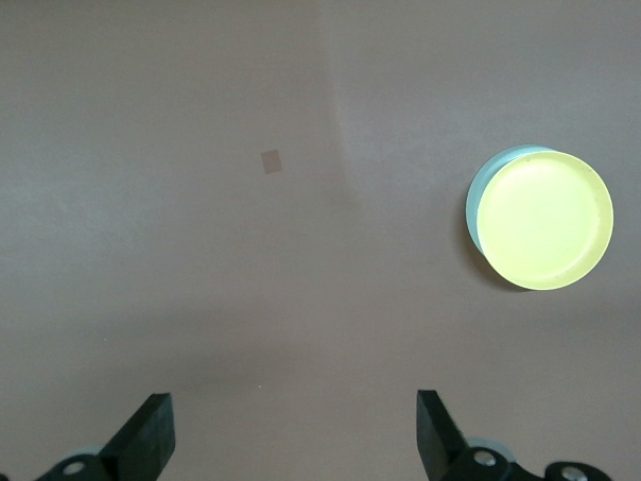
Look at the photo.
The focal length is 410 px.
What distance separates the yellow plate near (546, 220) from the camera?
56.3 centimeters.
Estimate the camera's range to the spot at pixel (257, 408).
58.4 centimeters.
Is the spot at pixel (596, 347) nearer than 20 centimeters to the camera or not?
No.
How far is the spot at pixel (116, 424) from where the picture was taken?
58.4 centimeters.
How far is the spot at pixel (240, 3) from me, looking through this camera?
55.7 centimeters.
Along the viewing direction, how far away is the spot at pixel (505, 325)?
58.2 centimeters.
